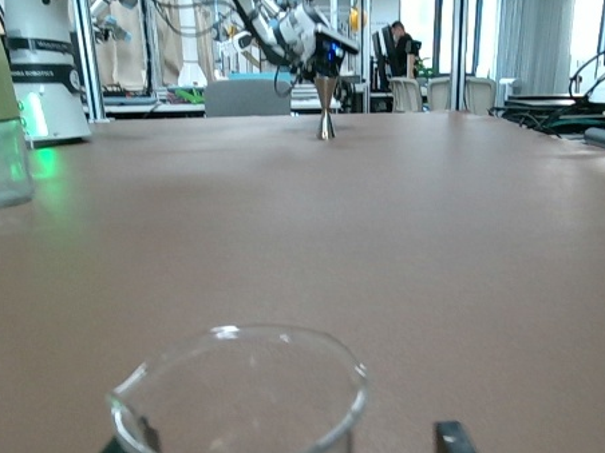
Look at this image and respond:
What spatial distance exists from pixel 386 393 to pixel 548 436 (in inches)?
2.30

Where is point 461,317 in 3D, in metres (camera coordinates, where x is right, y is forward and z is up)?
(0.080, 0.256, -0.046)

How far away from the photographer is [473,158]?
76.2 cm

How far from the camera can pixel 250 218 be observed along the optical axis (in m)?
0.46

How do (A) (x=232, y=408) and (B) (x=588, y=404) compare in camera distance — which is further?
(B) (x=588, y=404)

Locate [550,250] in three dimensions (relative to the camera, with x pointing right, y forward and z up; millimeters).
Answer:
(172, 350, -17)

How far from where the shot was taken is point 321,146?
0.93 metres

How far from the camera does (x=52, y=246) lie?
39.7cm

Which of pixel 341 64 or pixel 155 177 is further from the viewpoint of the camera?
pixel 341 64

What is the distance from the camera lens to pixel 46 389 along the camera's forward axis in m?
0.21

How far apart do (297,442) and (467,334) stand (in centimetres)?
11.2

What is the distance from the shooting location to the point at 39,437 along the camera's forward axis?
18.0 centimetres

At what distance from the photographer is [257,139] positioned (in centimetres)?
107.3

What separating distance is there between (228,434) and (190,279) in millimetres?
171

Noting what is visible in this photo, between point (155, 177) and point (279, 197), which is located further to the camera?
point (155, 177)

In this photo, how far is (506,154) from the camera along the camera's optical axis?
78.2 cm

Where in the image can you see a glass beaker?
(238, 444)

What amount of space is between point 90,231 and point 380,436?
0.34 meters
